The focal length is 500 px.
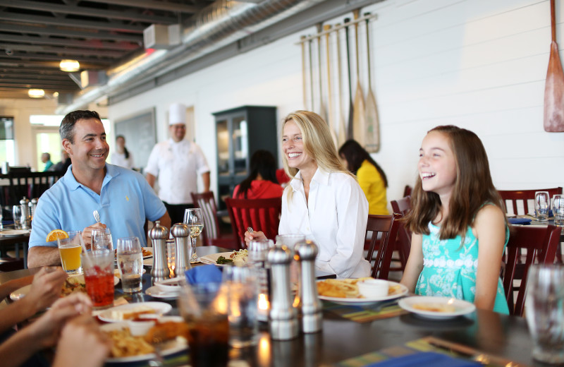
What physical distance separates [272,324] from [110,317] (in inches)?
17.5

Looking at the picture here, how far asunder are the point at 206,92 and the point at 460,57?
17.2 ft

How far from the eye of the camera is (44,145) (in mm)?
15641

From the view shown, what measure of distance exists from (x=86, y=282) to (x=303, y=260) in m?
0.67

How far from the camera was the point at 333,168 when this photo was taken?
2320mm

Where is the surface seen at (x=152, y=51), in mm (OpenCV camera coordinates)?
(-1987, -2020, 7750)

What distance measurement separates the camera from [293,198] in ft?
7.93

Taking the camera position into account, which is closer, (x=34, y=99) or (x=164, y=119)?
(x=164, y=119)

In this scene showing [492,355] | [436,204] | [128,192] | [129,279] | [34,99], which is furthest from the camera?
[34,99]

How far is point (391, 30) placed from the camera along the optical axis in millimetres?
5023

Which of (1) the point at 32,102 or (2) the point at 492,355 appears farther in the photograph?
(1) the point at 32,102

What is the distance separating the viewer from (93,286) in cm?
137

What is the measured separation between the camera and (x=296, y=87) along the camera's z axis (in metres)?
6.52

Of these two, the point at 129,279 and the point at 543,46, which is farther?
the point at 543,46

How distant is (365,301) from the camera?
1.29m

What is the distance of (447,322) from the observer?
1133 mm

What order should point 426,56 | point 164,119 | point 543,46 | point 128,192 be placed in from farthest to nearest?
point 164,119, point 426,56, point 543,46, point 128,192

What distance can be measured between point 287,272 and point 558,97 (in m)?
3.32

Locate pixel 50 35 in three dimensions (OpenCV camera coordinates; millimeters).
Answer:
(-4031, -2571, 8781)

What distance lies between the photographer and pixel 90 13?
6.85m

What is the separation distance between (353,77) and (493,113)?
1.75m

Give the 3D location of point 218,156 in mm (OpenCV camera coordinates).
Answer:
(-962, -414, 7695)

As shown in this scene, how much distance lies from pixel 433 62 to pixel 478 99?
61 cm
